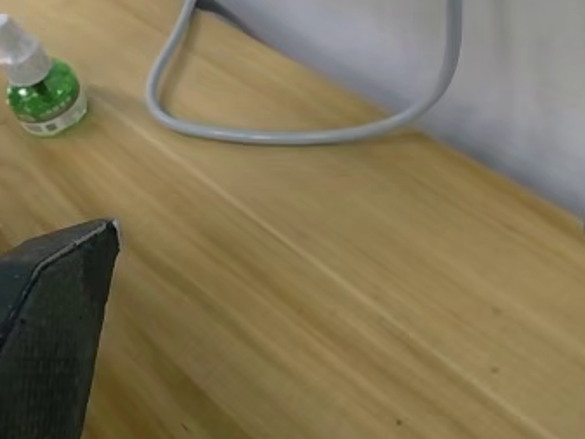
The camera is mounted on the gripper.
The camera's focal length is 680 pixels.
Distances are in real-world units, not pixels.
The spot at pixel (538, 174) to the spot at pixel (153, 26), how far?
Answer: 11.0 inches
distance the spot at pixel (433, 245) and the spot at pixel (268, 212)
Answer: 3.5 inches
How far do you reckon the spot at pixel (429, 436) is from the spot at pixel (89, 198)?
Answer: 9.2 inches
